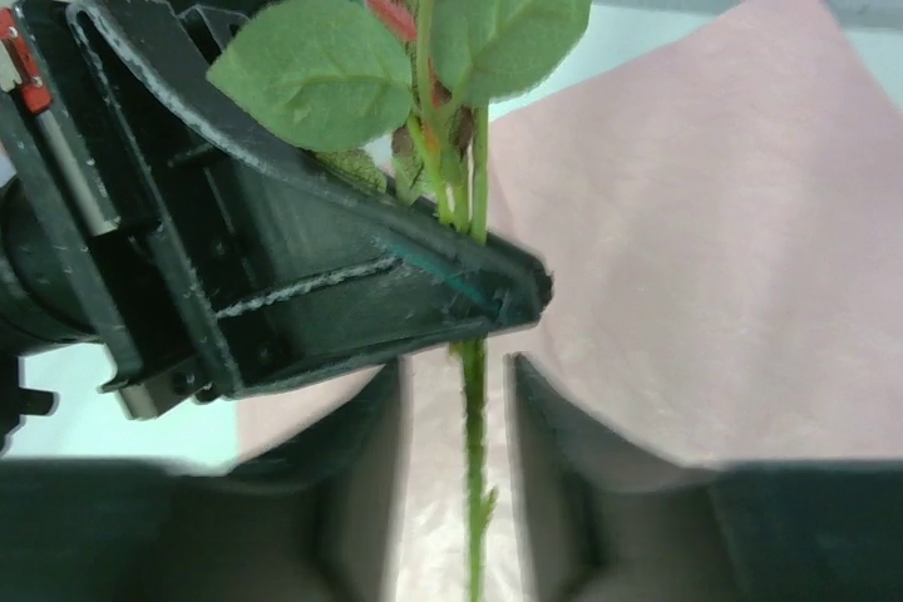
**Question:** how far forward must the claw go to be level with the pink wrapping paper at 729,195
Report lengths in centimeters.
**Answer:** 21.0

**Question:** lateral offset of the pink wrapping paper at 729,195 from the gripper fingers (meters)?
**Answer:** right 0.185

